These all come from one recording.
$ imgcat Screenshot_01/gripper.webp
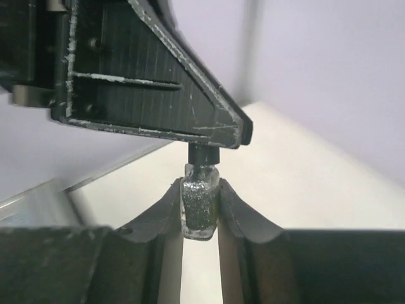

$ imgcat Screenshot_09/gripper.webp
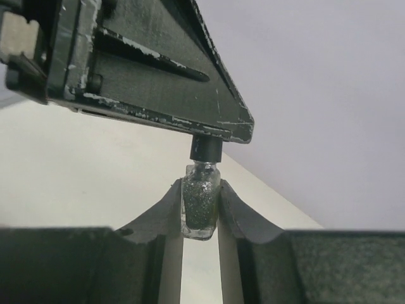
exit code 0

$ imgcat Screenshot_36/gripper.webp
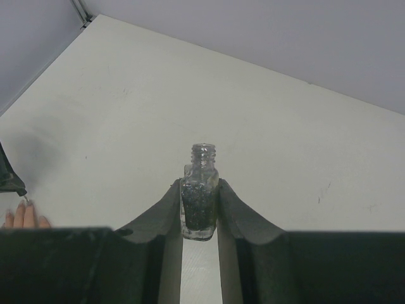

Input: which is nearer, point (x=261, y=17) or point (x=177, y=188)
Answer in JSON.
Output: {"result": "point (x=177, y=188)"}
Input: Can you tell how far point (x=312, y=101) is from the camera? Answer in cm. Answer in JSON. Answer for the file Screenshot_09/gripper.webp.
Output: {"result_cm": 67.0}
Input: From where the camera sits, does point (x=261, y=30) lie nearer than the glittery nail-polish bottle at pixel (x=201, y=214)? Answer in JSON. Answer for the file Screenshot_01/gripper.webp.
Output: {"result": false}
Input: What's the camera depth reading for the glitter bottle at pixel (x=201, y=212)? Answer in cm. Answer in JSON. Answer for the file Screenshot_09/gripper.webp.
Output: {"result_cm": 12.4}
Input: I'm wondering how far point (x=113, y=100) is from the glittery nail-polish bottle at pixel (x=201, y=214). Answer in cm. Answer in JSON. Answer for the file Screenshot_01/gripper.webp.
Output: {"result_cm": 6.9}
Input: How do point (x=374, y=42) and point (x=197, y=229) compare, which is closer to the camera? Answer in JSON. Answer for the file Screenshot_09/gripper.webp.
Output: {"result": "point (x=197, y=229)"}
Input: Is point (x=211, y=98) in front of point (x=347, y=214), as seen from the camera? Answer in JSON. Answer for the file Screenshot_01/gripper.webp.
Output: {"result": true}
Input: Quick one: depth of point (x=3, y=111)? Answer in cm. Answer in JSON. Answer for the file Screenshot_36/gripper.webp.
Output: {"result_cm": 69.0}
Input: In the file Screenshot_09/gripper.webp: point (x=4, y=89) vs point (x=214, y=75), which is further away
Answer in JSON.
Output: {"result": "point (x=4, y=89)"}
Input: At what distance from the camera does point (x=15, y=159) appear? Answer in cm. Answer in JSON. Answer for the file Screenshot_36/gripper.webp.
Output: {"result_cm": 59.4}
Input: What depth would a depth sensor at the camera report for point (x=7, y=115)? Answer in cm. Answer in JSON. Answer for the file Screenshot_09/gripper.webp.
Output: {"result_cm": 57.9}
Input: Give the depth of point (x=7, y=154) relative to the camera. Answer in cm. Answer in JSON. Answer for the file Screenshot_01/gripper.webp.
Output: {"result_cm": 58.3}
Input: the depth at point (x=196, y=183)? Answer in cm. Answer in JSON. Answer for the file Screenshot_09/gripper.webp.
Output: {"result_cm": 12.4}
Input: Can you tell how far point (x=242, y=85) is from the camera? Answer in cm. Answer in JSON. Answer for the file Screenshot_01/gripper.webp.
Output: {"result_cm": 96.9}
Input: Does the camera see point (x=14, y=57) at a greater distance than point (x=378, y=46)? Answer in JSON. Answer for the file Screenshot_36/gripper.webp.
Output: {"result": true}
